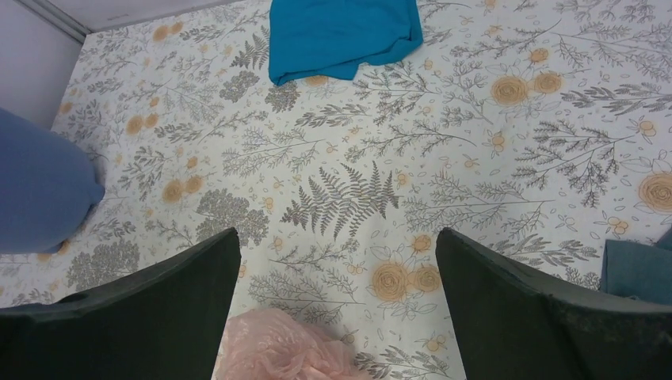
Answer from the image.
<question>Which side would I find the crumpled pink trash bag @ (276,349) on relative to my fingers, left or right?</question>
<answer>left</answer>
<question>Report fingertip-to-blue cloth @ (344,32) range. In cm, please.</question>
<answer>42.9</answer>
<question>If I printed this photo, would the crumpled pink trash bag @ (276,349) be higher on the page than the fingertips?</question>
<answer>no</answer>
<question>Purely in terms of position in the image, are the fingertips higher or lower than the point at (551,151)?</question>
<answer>lower</answer>
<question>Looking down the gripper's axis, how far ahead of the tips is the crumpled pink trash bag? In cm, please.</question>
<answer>0.9</answer>
